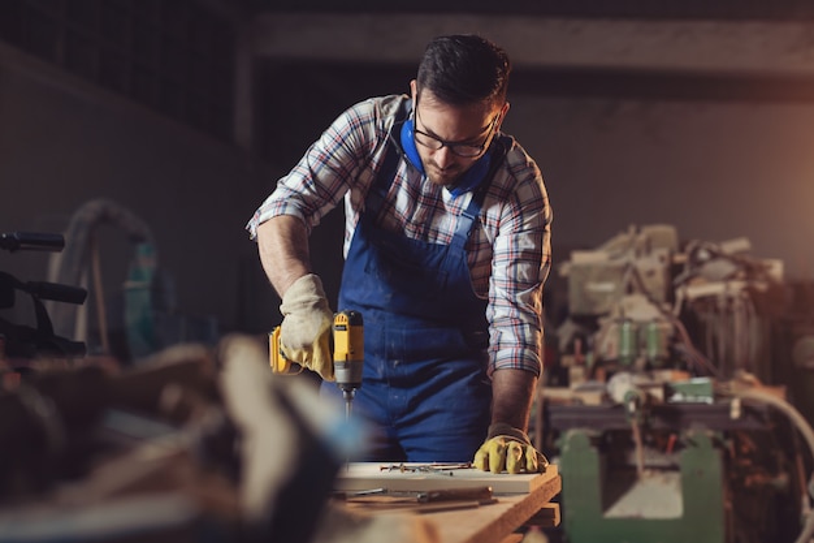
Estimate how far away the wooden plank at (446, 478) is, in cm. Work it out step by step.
Edges: (338, 478), (550, 479)
True size: about 36.5 cm
Size in the image = sqrt((550 - 338)^2 + (479 - 478)^2) = 212 px
Focal length: about 1050 px
Depth = focal length * true size / size in the image = 1050 * 36.5 / 212 = 180.8 cm
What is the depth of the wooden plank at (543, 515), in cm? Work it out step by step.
Edges: (525, 522), (560, 522)
True size: about 6.8 cm
Size in the image = 560 - 525 = 35 px
Depth = focal length * true size / size in the image = 1050 * 6.8 / 35 = 204.0 cm
